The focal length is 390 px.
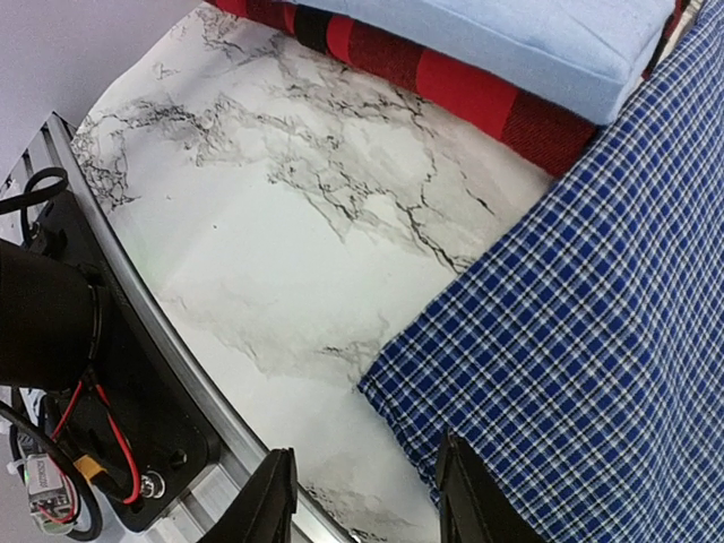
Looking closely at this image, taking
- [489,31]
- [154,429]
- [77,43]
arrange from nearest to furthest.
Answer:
[489,31]
[154,429]
[77,43]

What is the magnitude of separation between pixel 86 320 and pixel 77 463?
0.065 meters

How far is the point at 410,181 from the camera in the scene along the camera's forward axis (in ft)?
0.473

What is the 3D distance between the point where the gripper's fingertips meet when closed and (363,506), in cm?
3.5

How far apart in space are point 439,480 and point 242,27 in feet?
0.821

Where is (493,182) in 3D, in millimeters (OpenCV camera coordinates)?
(52, -32, 136)

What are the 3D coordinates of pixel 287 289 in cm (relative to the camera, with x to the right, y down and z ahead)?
(-2.4, 0.7, 14.4)

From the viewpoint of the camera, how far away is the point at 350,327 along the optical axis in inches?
5.28

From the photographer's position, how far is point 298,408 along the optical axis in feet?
0.427

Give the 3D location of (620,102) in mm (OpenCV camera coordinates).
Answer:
(67, -42, 75)

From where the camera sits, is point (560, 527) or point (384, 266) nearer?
point (560, 527)

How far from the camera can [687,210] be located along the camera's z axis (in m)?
0.098

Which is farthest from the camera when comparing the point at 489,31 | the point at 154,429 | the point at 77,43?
the point at 77,43

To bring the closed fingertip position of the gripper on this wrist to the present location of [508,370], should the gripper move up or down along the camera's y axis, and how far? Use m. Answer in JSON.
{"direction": "up", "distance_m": 0.022}

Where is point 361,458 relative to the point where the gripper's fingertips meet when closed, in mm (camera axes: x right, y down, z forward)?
(2, 12, 26)

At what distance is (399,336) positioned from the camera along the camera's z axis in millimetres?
118

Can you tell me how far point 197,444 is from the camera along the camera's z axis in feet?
0.418

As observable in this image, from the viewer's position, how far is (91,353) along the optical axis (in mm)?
144

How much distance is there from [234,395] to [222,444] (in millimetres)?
21

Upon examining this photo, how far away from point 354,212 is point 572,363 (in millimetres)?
93

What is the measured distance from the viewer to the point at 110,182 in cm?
19.4

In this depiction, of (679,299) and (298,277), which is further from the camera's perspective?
(298,277)

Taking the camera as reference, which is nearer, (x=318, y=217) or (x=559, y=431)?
(x=559, y=431)

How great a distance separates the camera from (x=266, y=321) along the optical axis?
14.3 centimetres

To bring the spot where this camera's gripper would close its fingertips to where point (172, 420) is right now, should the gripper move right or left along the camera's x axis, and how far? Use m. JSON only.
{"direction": "left", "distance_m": 0.071}

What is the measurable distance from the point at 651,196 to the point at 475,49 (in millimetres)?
73

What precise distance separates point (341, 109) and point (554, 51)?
0.105m
